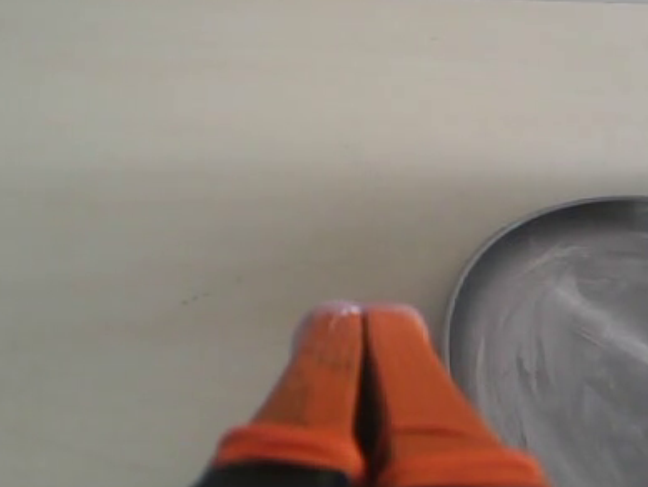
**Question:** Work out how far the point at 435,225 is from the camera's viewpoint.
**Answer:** 43.2cm

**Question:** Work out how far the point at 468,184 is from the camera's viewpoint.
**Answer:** 46.2cm

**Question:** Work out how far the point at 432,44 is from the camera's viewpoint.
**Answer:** 59.7cm

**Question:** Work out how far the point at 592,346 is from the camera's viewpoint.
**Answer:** 36.8cm

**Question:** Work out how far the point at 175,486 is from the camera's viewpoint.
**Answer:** 31.1cm

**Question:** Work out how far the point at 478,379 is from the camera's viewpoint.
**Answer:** 34.7cm

